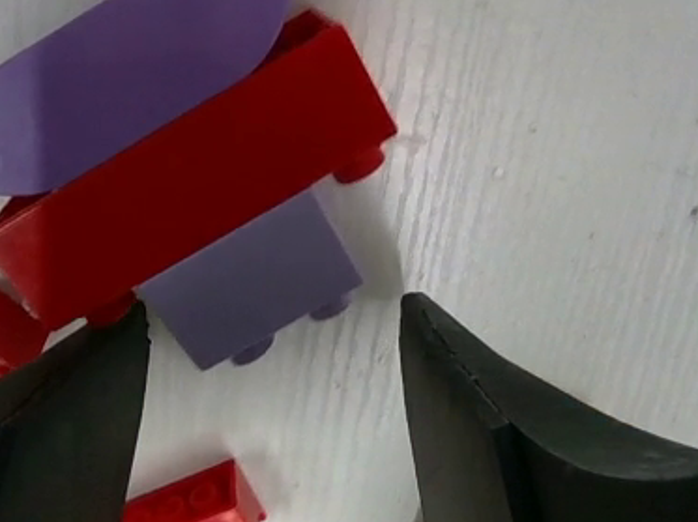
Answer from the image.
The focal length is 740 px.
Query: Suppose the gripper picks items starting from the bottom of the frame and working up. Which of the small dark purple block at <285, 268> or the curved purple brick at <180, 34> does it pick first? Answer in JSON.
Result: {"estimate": "the small dark purple block"}
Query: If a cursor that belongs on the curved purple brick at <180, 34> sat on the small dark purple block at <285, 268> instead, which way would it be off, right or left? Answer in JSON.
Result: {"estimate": "right"}
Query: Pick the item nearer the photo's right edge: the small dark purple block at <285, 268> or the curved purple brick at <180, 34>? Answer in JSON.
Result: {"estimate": "the small dark purple block"}
